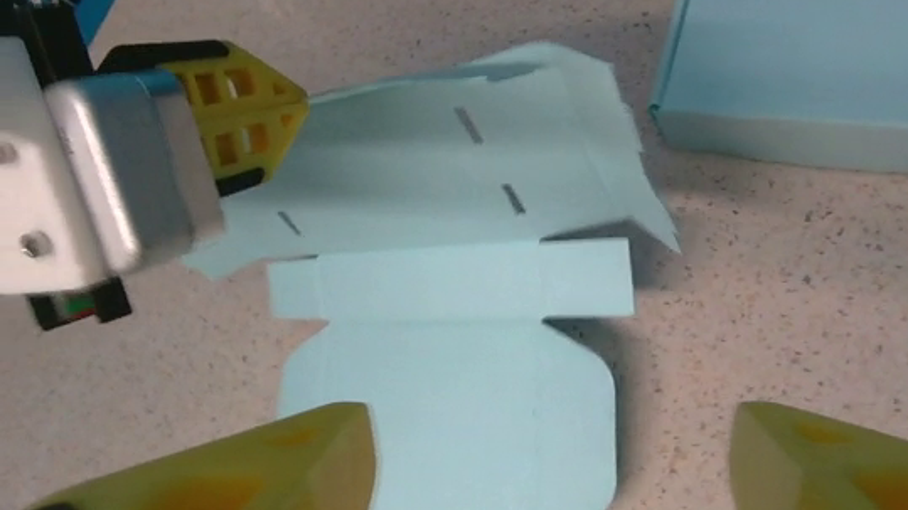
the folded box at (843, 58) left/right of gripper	right
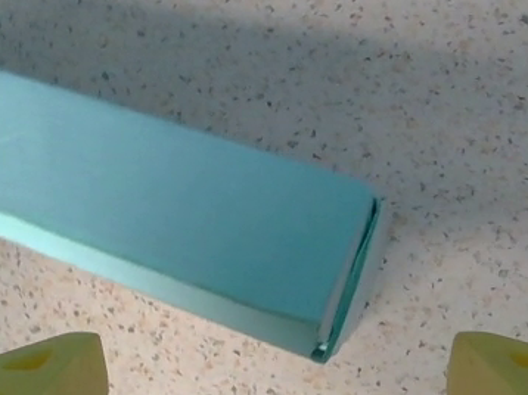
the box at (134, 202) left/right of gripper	left
